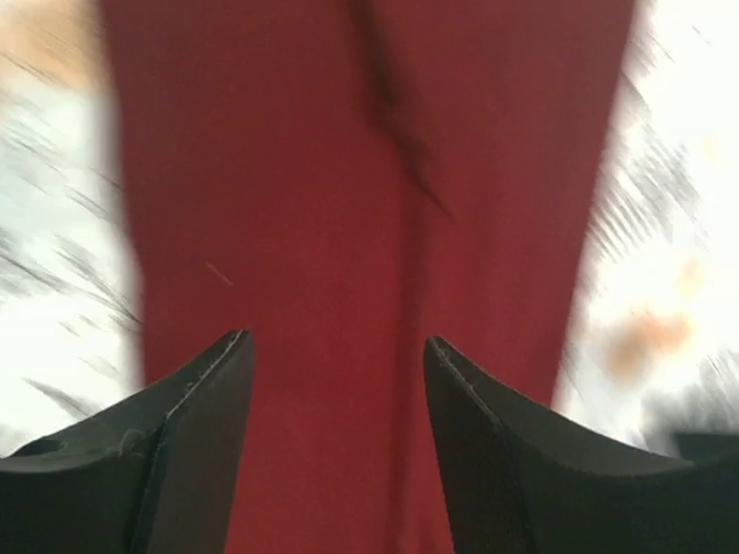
Q1. Depth-wise, which is further back, the spot at <366, 218> or the spot at <242, 430>?
A1. the spot at <366, 218>

Q2. What is the depth value of the spot at <528, 171>?
A2. 0.237 metres

Q3. Say how far the spot at <366, 218> is from the spot at <204, 533>.
A3. 0.133 metres

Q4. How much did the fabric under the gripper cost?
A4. The photo doesn't show what the fabric cost, so I can't tell.

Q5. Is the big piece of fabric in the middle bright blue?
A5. No, it's dark red.

Q6. Is the spot at <335, 164> in excess of 0.32 metres from the lens?
A6. no

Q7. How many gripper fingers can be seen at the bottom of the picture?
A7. Two.

